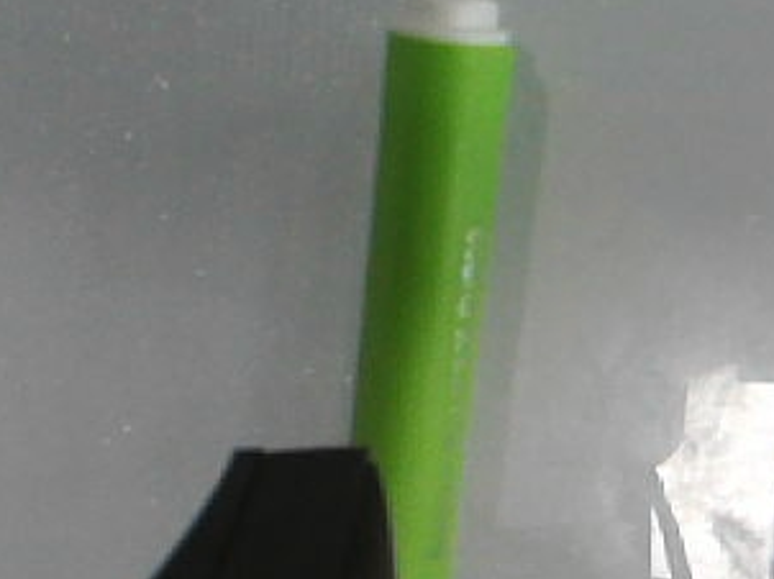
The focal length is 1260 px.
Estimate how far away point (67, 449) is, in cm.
17.9
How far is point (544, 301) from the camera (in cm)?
17.3
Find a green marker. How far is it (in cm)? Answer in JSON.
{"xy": [449, 57], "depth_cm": 15.1}
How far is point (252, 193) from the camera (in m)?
0.171
